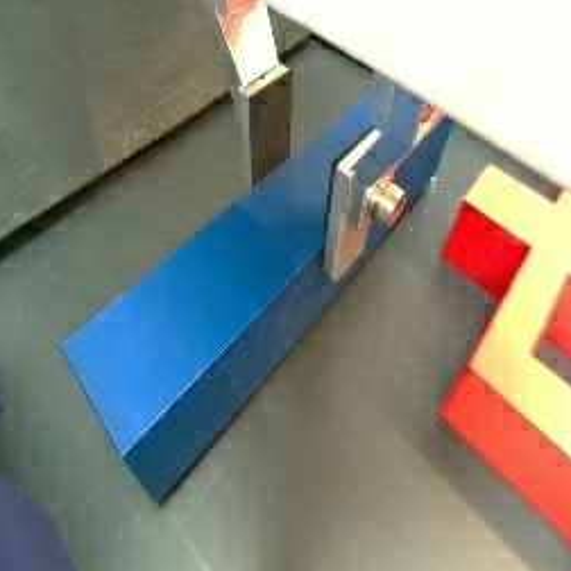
Tell me the distance from the camera to the point at (x=182, y=132).
approx. 238 millimetres
Can you measure the point at (x=282, y=320) to the point at (x=322, y=162)?
approx. 66 millimetres
Guess how far the point at (x=329, y=214) is from the lens.
approx. 139 millimetres
Which would the camera see as farther away: the point at (x=282, y=320) or the point at (x=132, y=202)?
the point at (x=132, y=202)
Give me the depth of the point at (x=322, y=162).
approx. 178 millimetres
Find the real distance, not the image one, between the point at (x=384, y=304) and the point at (x=175, y=350).
approx. 102 millimetres
depth of the point at (x=384, y=304)
approx. 175 millimetres
Let me know the depth of the point at (x=175, y=350).
approx. 123 millimetres
